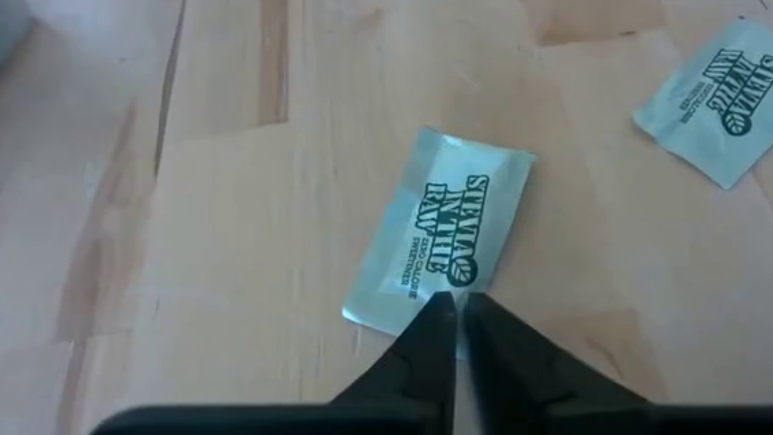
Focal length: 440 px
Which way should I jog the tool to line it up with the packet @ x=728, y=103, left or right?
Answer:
Right
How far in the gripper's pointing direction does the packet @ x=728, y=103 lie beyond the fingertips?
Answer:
1.4 in
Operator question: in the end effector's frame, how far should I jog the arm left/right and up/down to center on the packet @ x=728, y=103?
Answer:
3.1 in to the right, then 1.9 in up
